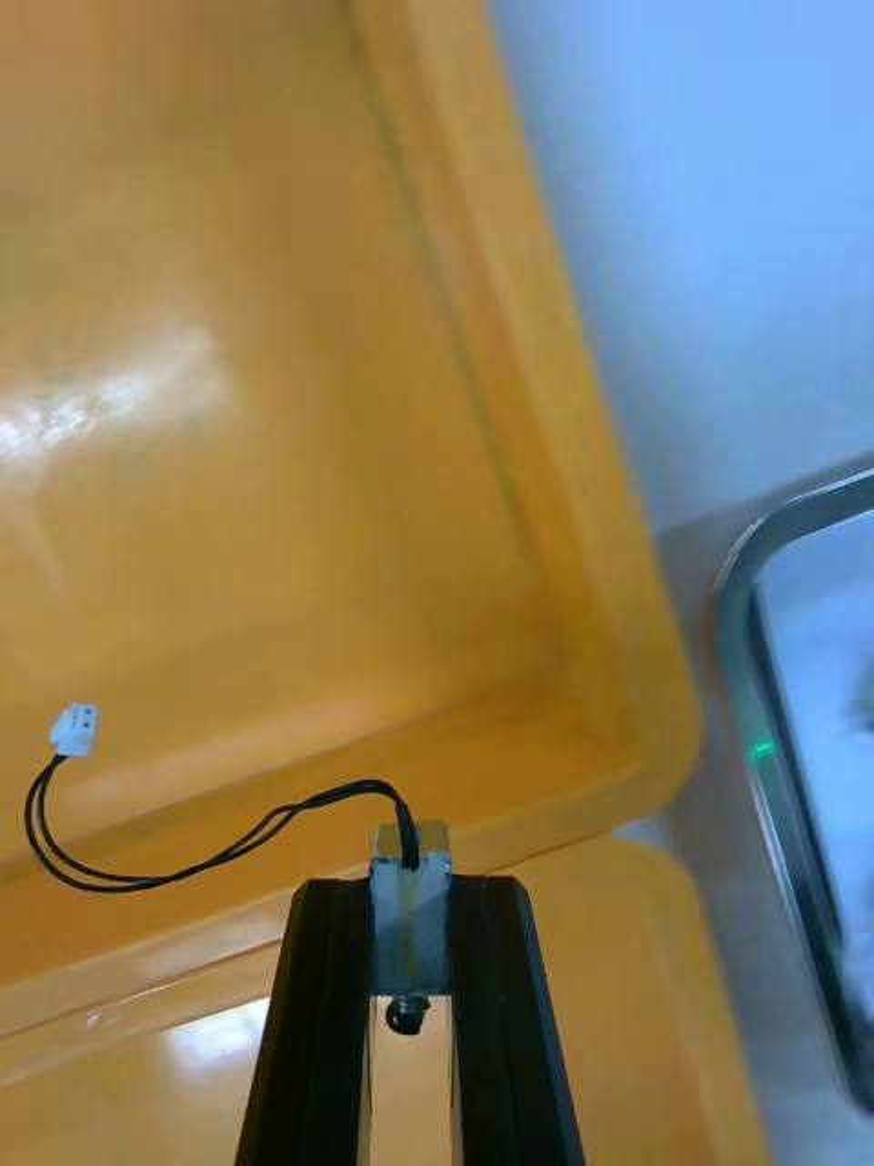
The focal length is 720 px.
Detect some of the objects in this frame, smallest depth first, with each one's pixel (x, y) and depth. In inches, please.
yellow plastic tray: [314, 476], 9.2 in
silver metal tray: [794, 596], 9.7 in
yellow plastic tray: [650, 1043], 11.4 in

